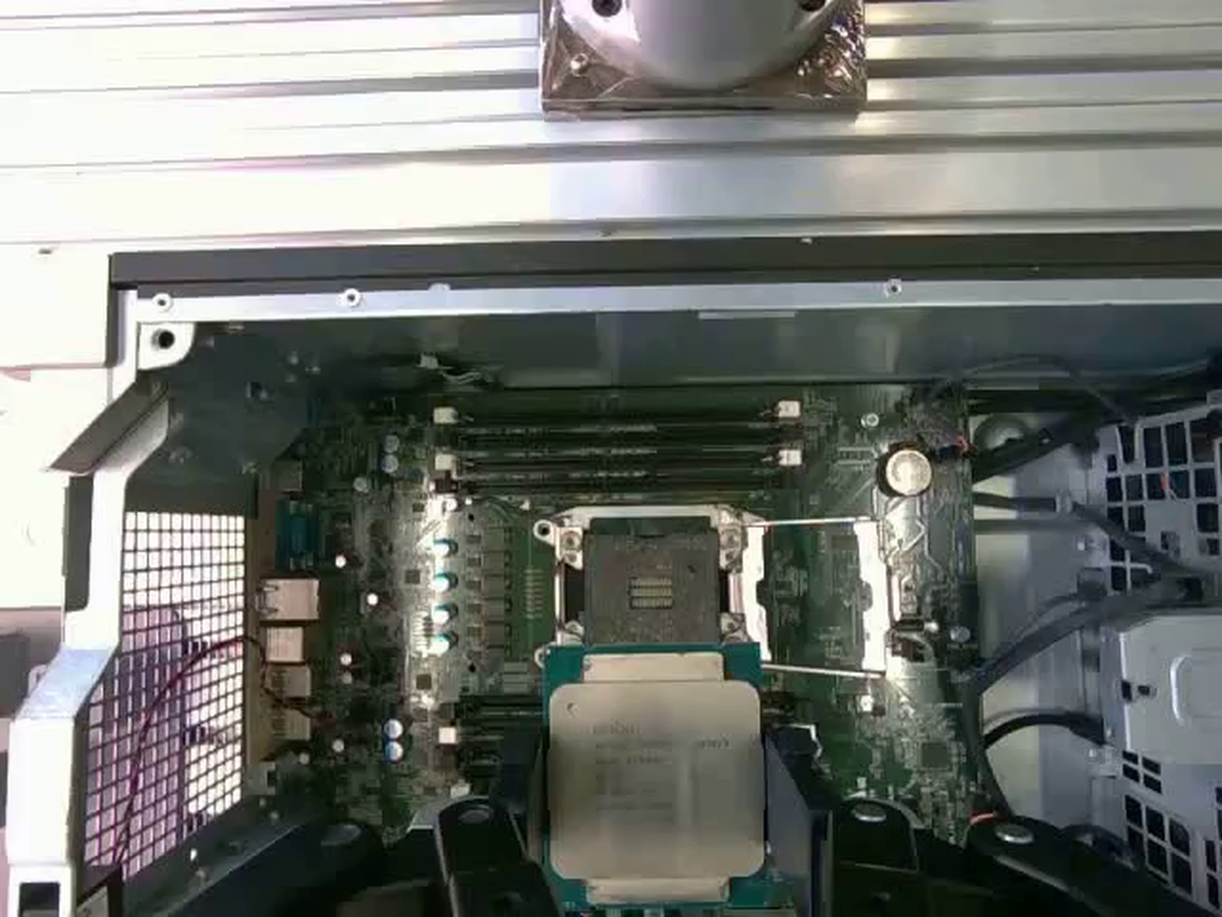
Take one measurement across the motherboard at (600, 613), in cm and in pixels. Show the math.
Physical size ≈ 30.2 cm
Edge pixels: (262, 613), (976, 613)
Apparent size = 976 - 262 = 714 px
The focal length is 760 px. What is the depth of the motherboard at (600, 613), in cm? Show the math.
Distance from the camera = focal length · physical size / apparent size = 760 · 30.2 / 714 = 32.1 cm
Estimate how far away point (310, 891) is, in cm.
9.5
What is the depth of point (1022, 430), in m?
0.351
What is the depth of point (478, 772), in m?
0.320
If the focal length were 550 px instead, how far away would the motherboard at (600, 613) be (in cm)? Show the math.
Distance from the camera = focal length · physical size / apparent size = 550 · 30.2 / 714 = 23.3 cm
